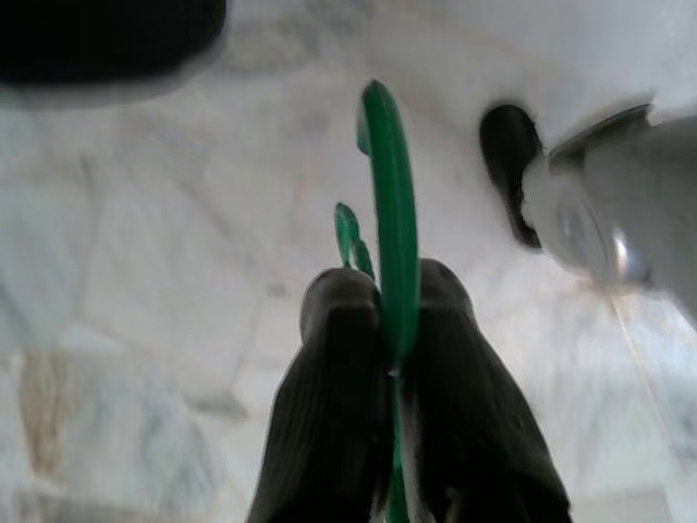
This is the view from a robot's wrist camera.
How far away does the point at x=185, y=493 sit from the point where this was shot? Reply in plain English.
Depth: 83.8cm.

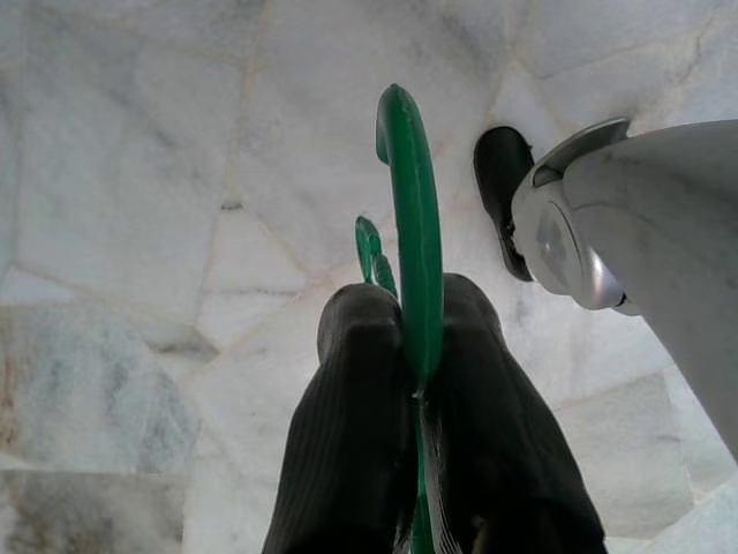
How far away does the point at x=261, y=99 sit from the point where this was shot? Reply in plain English.
Depth: 60.6cm.

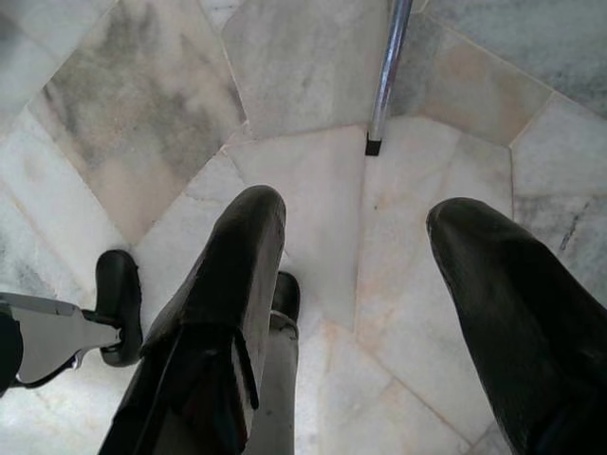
How far away does the point at x=86, y=224 sit from the point where this was shot? Reply in plain English.
Depth: 66.3cm.

